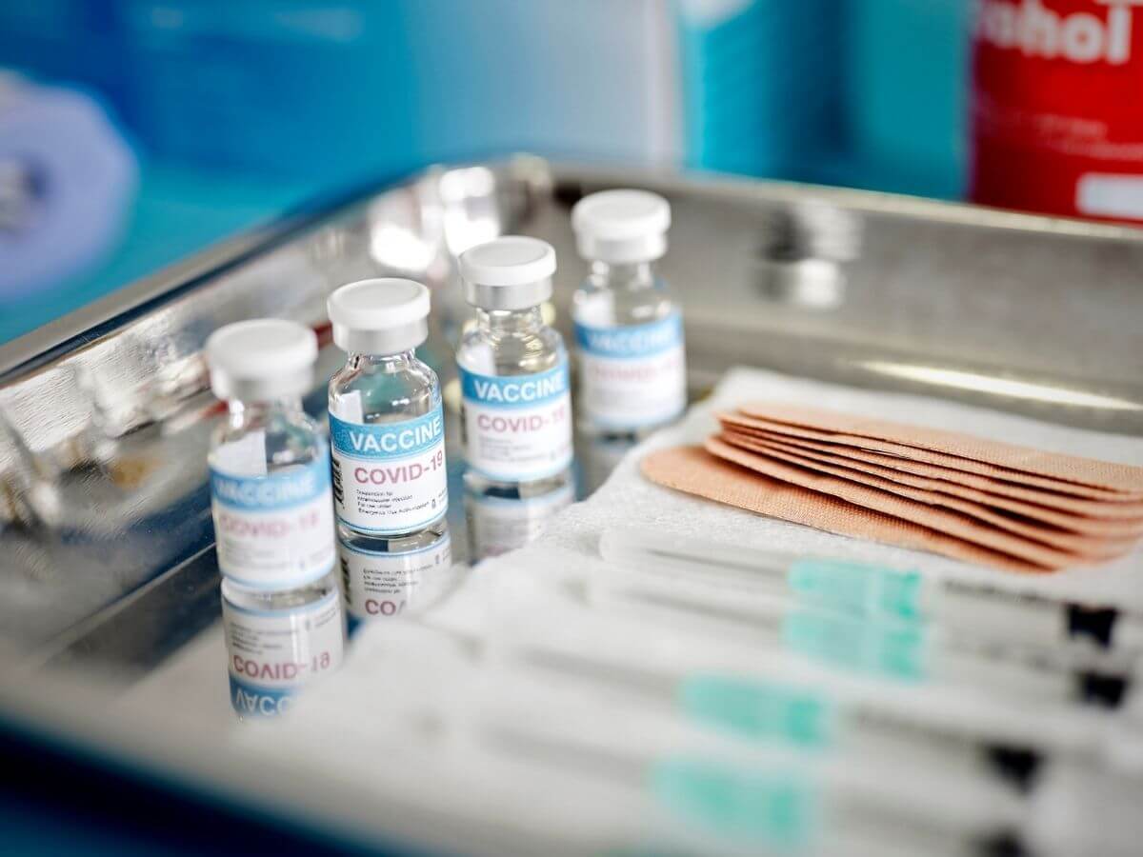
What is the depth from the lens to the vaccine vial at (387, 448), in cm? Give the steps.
Edges: (372, 278), (396, 612)
Real size across the line of sight ≈ 4.7 cm
Size in pixels = √((396 - 372)² + (612 - 278)²) = 335 px
Focal length ≈ 1980 px
Depth = focal length × real size / size in pixels = 1980 × 4.7 / 335 = 27.8 cm
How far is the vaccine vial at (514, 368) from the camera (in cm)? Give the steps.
Edges: (504, 236), (522, 500)
Real size across the line of sight ≈ 3.9 cm
Size in pixels = √((522 - 504)² + (500 - 236)²) = 265 px
Depth = focal length × real size / size in pixels = 1980 × 3.9 / 265 = 29.1 cm
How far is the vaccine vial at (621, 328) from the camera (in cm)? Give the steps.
Edges: (618, 189), (635, 435)
Real size across the line of sight ≈ 3.8 cm
Size in pixels = √((635 - 618)² + (435 - 189)²) = 247 px
Depth = focal length × real size / size in pixels = 1980 × 3.8 / 247 = 30.5 cm
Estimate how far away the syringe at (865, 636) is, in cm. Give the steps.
Edges: (590, 595), (1142, 688)
Real size across the line of sight ≈ 7.0 cm
Size in pixels = √((1142 - 590)² + (688 - 595)²) = 560 px
Depth = focal length × real size / size in pixels = 1980 × 7.0 / 560 = 24.8 cm
